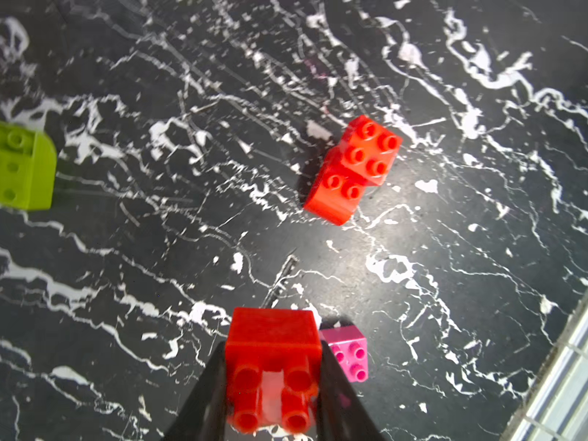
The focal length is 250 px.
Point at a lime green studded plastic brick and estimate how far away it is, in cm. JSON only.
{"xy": [15, 160], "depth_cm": 15.4}
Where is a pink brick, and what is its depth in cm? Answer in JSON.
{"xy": [346, 340], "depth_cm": 18.6}
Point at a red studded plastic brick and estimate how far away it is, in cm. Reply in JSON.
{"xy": [272, 346], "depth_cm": 7.7}
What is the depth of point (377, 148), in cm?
15.6
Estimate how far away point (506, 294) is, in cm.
21.9
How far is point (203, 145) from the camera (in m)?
0.18
